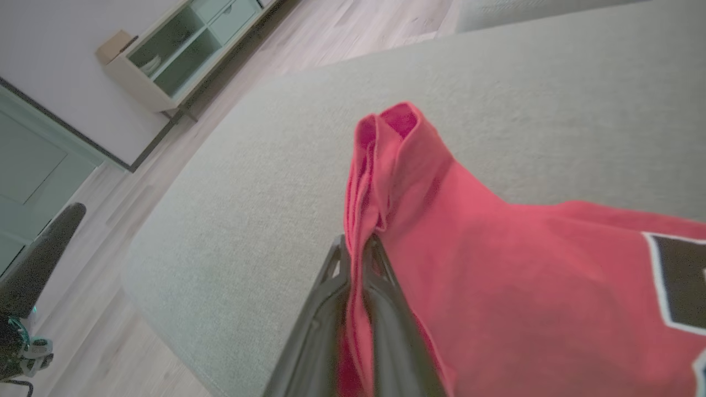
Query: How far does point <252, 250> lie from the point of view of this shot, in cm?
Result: Estimated at 28.3 cm.
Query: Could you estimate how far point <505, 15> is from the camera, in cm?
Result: Around 39.8 cm.
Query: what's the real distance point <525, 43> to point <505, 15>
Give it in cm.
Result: I get 20.8 cm.
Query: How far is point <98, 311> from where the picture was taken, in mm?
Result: 1134 mm, roughly.
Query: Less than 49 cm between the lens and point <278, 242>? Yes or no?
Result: yes
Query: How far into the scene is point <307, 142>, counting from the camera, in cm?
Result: Maybe 32.9 cm.
